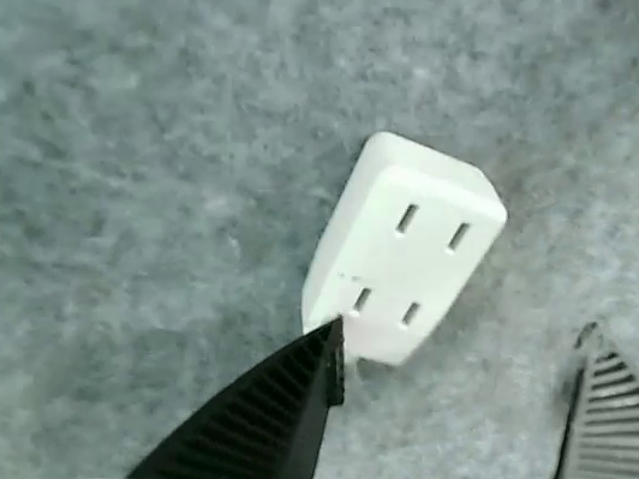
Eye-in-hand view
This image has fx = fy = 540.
Q: will need to grip the white plastic outlet block, how wide is it
I need it in centimetres. Reply in plain English.
A: The true width of the white plastic outlet block is 3.3 cm.
Q: What depth does the camera see the white plastic outlet block at? I need it in centimetres. Reply in plain English.
A: Measured from the camera, the white plastic outlet block is 10.8 cm away.
